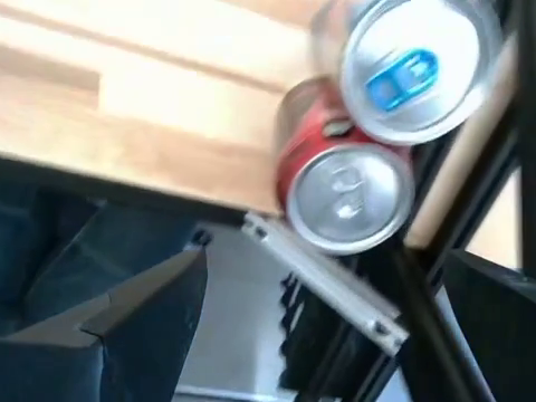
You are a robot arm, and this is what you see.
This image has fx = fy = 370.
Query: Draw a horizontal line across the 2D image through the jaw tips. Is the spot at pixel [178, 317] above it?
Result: No
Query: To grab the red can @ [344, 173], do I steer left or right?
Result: Right
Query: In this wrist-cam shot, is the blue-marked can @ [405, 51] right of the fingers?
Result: Yes
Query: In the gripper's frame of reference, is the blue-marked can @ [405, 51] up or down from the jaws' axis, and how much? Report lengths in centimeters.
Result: 6.1cm up
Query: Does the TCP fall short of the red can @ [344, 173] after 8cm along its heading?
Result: No
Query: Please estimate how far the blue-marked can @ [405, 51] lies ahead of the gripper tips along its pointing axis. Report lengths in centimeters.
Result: 3.3cm
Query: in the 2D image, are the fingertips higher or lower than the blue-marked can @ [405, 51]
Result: Lower
